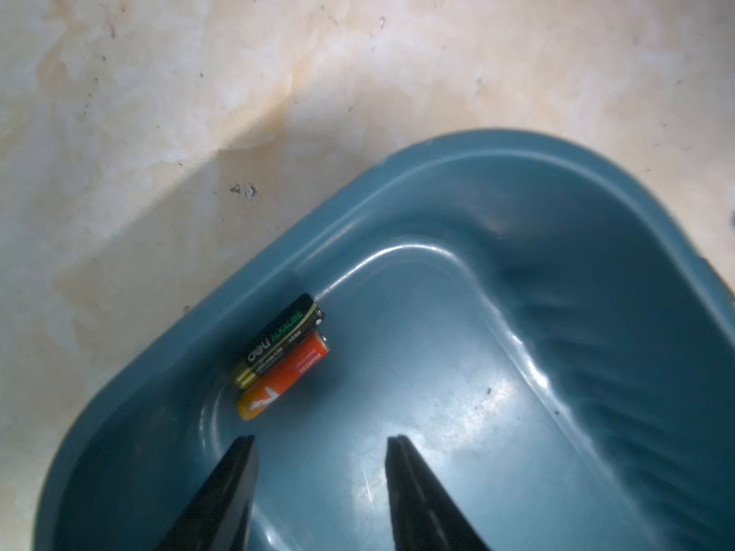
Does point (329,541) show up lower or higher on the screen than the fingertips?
Point (329,541) is lower in the 2D image.
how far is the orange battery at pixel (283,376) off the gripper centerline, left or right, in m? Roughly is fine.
My estimate is 0.02m left.
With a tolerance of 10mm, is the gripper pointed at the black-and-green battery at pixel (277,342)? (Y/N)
N.
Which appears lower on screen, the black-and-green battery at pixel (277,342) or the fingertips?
In the picture, the fingertips appear lower than the black-and-green battery at pixel (277,342).
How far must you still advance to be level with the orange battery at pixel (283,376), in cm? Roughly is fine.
Looks like 3cm.
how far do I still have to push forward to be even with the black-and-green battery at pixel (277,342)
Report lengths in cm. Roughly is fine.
Looks like 3cm.
